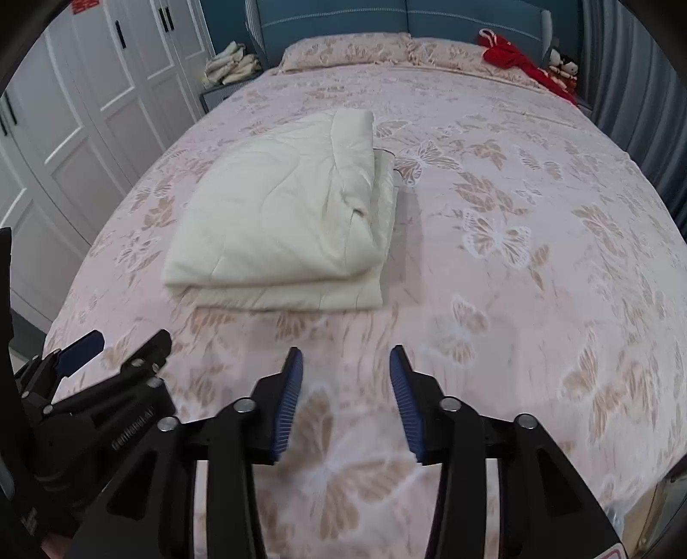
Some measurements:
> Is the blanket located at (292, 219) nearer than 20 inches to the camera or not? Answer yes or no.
yes
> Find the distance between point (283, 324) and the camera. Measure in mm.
279 millimeters
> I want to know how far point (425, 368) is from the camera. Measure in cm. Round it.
24 centimeters
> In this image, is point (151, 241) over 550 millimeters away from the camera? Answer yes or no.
no
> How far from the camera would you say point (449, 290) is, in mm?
279 millimeters
